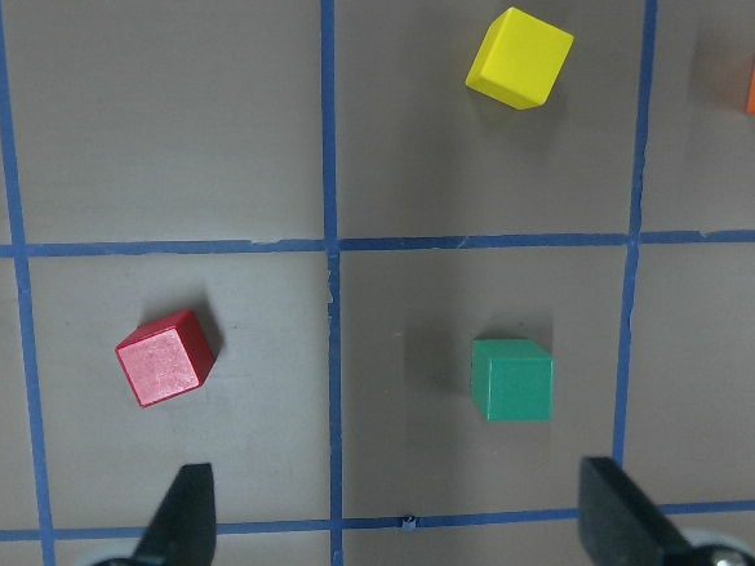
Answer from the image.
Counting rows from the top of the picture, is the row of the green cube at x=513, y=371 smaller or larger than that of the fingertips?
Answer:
smaller
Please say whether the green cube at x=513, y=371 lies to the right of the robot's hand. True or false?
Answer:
true
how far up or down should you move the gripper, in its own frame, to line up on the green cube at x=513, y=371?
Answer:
down by 2.2 inches
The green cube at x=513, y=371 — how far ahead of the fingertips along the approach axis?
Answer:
around 10.9 inches
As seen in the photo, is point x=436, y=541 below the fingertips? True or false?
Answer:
true
